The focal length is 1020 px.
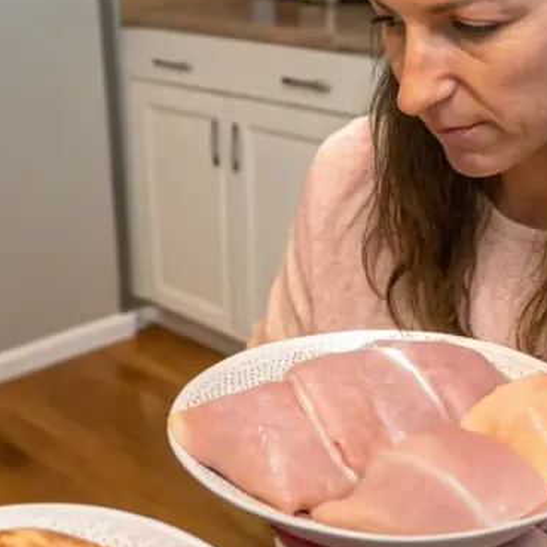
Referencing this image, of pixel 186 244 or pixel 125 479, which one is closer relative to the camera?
pixel 125 479

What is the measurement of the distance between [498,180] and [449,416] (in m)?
0.38

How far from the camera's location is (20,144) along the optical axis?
288 centimetres

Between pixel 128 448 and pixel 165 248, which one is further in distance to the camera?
pixel 165 248

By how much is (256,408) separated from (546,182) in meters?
0.43

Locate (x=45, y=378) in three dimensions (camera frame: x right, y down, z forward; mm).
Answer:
(-696, 320, 3088)

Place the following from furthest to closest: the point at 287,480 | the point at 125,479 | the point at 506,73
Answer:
the point at 125,479
the point at 506,73
the point at 287,480

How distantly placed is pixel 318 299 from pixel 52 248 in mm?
2093

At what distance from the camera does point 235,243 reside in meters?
3.00

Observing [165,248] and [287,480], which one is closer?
[287,480]

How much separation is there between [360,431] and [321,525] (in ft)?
0.42

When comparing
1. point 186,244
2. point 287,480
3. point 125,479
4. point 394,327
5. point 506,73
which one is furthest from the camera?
point 186,244

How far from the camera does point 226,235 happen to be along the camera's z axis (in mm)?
3011

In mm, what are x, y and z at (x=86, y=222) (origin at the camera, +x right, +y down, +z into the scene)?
(-576, -158, 3138)

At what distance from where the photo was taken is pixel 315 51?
2568 millimetres

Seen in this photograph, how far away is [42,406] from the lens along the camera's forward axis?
292 cm

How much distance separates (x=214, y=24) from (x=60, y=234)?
31.2 inches

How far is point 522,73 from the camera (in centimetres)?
82

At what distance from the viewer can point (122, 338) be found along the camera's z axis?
3354 mm

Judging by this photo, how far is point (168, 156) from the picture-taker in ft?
10.1

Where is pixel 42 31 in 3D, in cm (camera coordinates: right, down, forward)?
(-64, -67, 285)

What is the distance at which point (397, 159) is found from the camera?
103 centimetres

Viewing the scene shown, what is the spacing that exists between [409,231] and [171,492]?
163 centimetres
